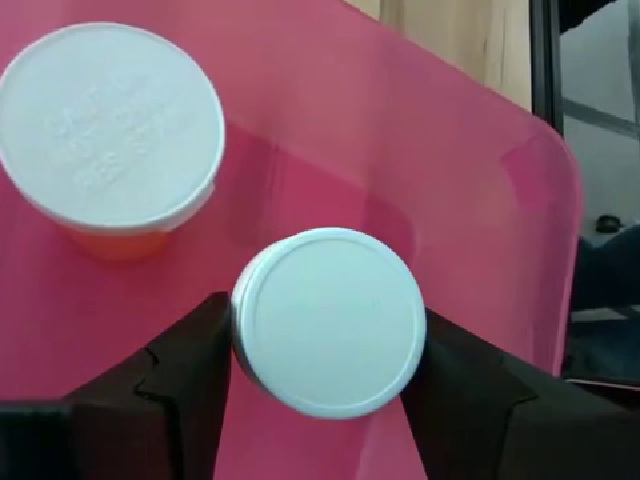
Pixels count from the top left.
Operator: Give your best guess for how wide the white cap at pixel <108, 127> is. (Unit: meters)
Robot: approximately 0.046 meters
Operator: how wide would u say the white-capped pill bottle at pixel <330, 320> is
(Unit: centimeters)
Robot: approximately 3.6 centimeters
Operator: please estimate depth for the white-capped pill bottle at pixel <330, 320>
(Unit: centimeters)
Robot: approximately 7.9 centimeters
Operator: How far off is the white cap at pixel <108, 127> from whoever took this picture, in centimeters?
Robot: approximately 8.7 centimeters
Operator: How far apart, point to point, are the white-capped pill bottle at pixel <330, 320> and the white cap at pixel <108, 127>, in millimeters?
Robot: approximately 58 millimeters
